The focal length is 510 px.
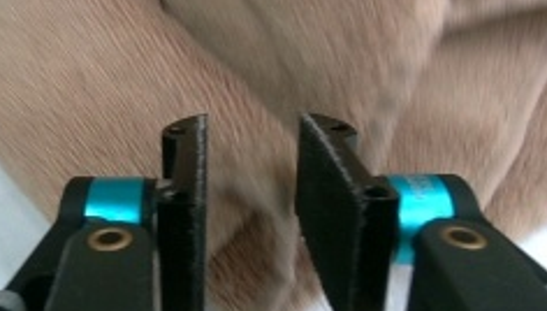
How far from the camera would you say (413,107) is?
0.144 m

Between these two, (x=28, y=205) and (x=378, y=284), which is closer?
(x=378, y=284)

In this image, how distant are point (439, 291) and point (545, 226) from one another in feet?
0.296

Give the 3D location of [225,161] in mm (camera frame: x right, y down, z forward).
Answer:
(-11, 1, 119)

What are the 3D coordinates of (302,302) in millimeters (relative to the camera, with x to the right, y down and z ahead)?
(7, 37, 131)

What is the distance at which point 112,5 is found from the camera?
0.155 meters

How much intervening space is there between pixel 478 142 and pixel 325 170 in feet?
0.224

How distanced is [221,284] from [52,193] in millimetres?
53

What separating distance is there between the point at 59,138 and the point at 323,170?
8.1 centimetres

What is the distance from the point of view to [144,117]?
0.131 meters

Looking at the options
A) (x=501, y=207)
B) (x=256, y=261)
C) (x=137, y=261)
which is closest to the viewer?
(x=137, y=261)

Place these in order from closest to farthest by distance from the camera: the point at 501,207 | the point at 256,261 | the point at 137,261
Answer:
the point at 137,261 < the point at 256,261 < the point at 501,207

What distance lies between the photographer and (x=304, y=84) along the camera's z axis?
0.130 metres

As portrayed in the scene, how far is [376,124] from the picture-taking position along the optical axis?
125 millimetres

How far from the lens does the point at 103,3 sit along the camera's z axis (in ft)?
0.508

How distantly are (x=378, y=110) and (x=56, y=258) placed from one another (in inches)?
3.25

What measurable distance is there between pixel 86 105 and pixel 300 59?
6.0cm

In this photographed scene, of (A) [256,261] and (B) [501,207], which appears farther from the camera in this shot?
(B) [501,207]

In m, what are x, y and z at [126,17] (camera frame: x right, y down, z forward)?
(-0.046, -0.044, 0.153)

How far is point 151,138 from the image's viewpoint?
0.127m

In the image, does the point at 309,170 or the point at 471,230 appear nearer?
the point at 471,230

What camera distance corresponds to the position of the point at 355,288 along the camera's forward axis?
0.080 m

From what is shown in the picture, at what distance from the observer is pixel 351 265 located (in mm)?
80
